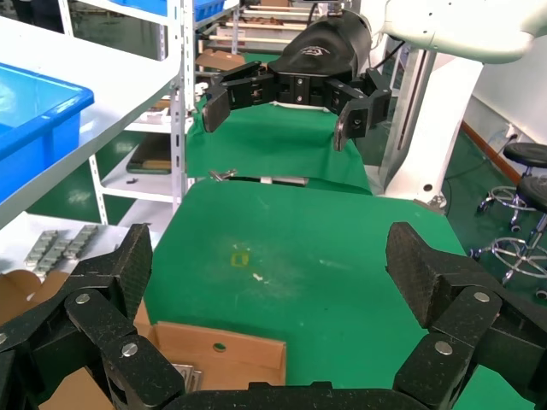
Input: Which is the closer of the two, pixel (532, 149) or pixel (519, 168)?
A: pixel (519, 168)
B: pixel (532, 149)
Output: B
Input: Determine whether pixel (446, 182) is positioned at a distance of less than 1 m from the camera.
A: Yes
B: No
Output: B
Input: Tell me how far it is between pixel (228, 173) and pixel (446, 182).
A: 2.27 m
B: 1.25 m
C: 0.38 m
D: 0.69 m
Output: A
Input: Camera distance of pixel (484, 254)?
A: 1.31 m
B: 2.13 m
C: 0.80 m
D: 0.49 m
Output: B
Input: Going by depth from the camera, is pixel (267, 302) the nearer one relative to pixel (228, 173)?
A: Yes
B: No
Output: A
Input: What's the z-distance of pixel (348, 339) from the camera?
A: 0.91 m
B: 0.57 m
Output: B
